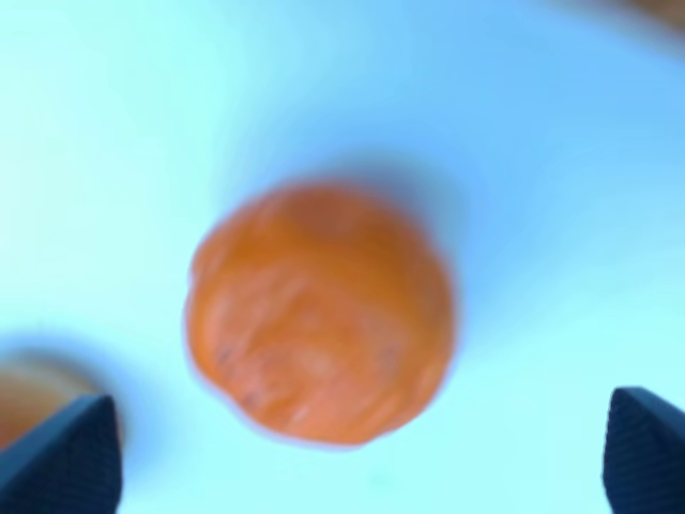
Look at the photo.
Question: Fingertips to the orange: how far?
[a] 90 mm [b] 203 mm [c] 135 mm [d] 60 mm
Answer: [d] 60 mm

